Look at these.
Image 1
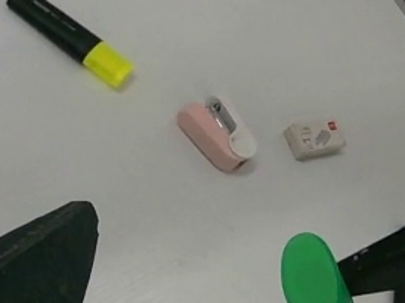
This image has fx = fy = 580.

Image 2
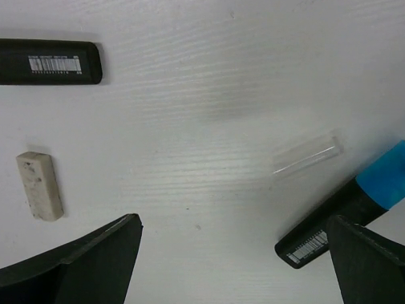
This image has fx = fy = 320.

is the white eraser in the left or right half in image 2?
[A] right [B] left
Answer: B
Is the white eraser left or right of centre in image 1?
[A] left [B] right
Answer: B
